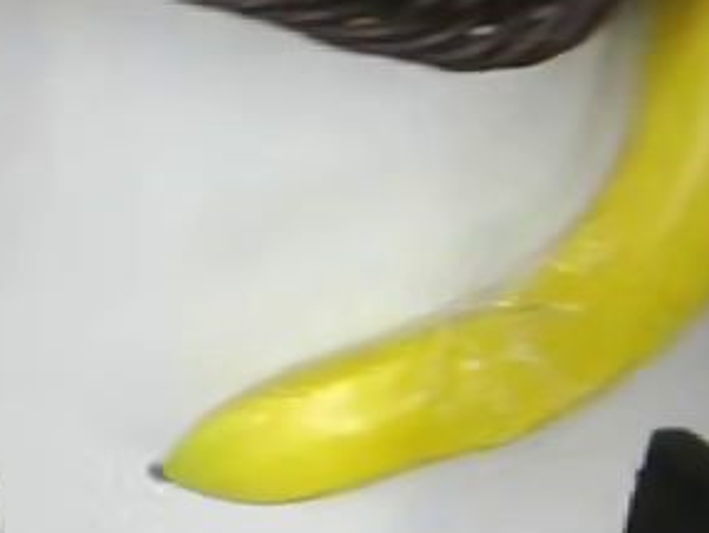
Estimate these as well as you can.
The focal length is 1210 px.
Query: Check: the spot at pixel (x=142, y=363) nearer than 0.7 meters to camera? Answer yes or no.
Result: yes
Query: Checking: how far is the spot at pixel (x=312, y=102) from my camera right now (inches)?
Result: 11.3 inches
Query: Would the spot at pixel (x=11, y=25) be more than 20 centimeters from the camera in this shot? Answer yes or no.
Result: yes
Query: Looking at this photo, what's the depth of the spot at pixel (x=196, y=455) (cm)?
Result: 30.1 centimeters
